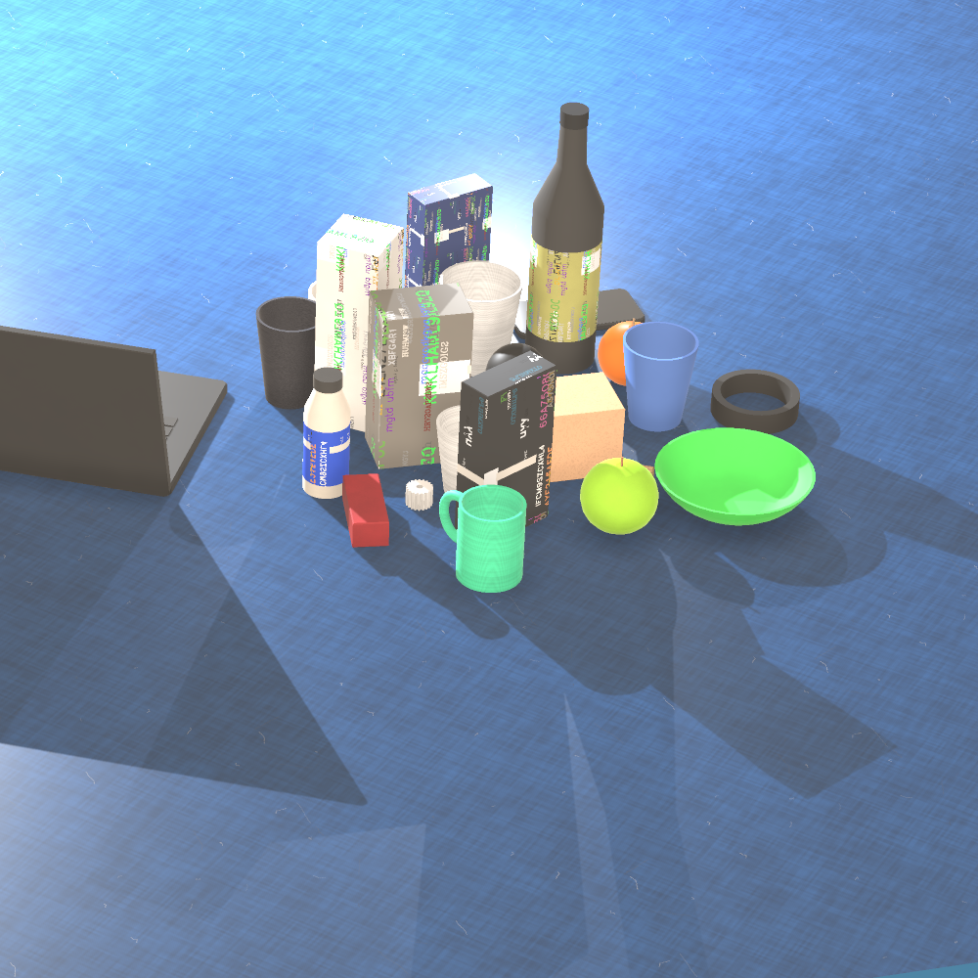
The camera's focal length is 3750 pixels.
1. Please tell me the depth of the bowl at (734, 475) as seen from the camera.
Approx. 12.7 ft
2. i need the depth for the bottle at (326, 435)
Approx. 12.4 ft
3. the camera and the block at (365, 511) less than 25 ft apart?
Yes
4. Camera distance of the box at (509, 430)?
Approx. 12.1 ft
